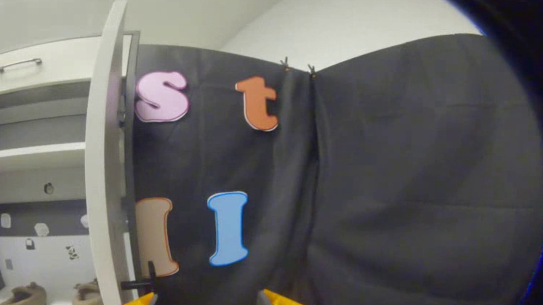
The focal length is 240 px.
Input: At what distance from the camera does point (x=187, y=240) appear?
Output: 691 millimeters
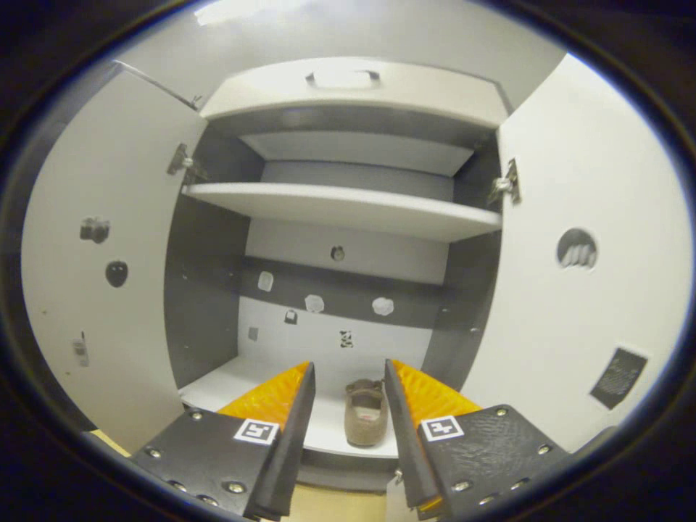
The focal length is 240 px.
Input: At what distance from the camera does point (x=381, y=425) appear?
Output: 316 millimeters
